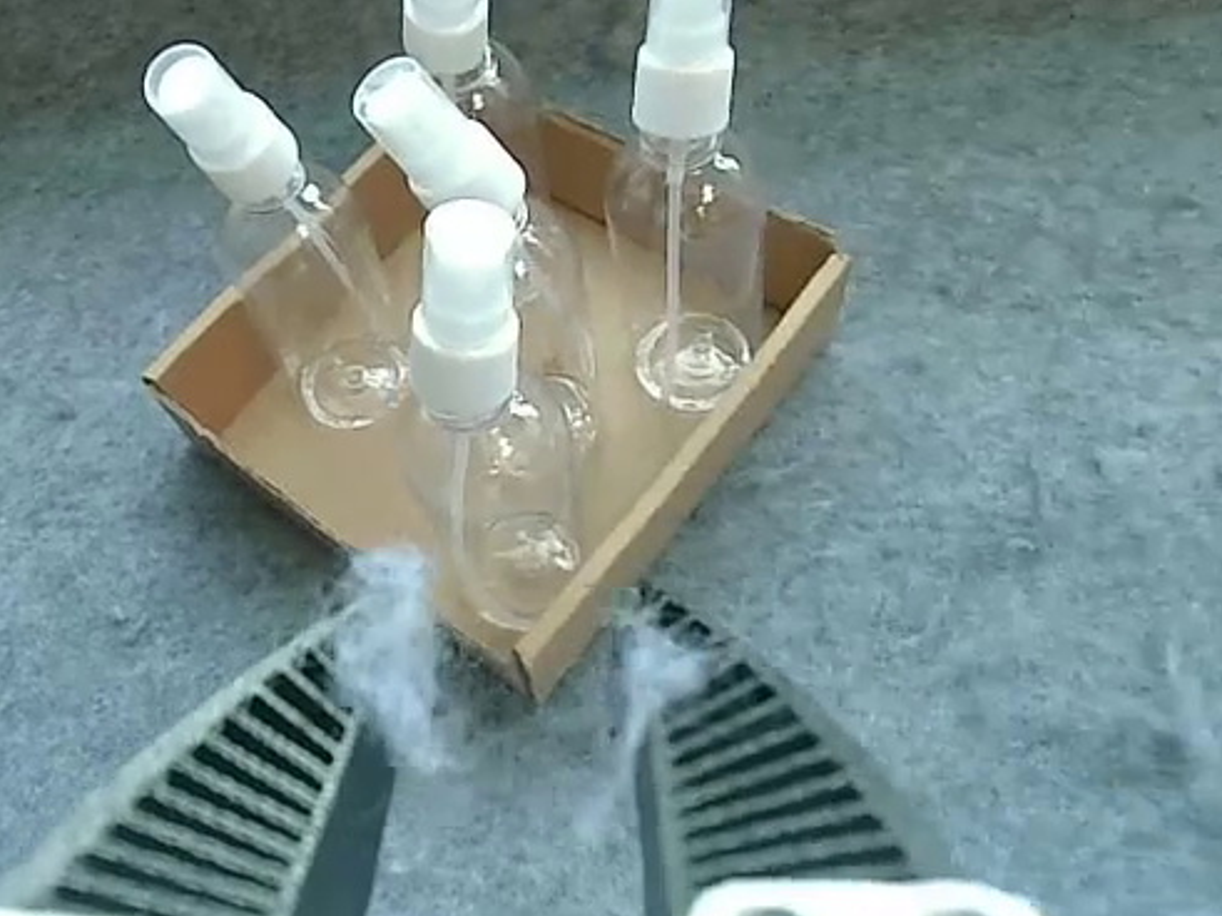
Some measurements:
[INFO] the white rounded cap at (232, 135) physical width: 0.8 inches
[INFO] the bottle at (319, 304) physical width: 1.6 inches
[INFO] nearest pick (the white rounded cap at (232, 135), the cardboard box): the white rounded cap
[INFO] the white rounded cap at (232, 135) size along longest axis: 1.8 inches
